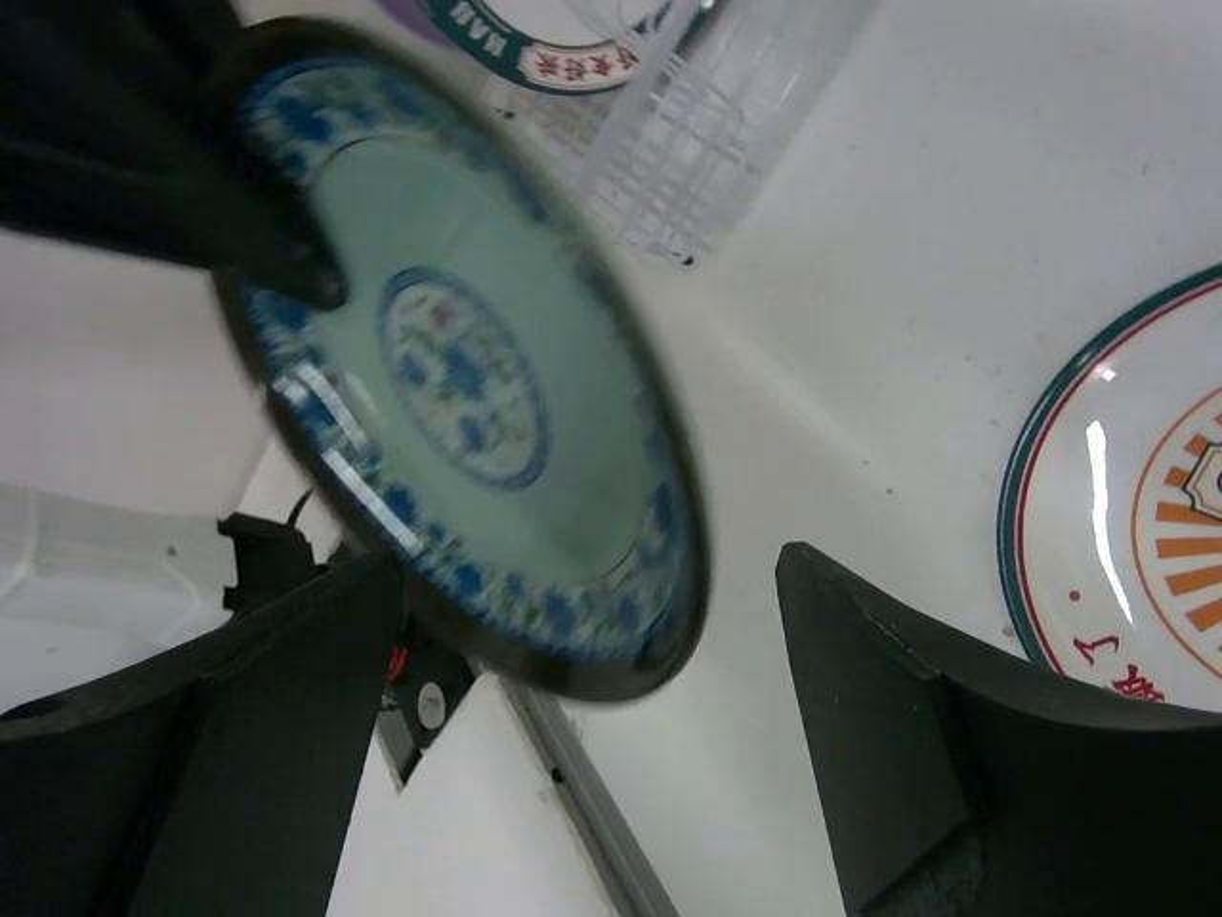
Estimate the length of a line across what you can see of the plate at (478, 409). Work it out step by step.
True span ~ 14.3 cm
Opposite edges: (241, 43), (665, 679)
Span in pixels = sqrt((665 - 241)**2 + (679 - 43)**2) = 764 px
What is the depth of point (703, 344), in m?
0.39
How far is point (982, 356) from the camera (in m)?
0.29
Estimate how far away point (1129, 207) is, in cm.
26.6
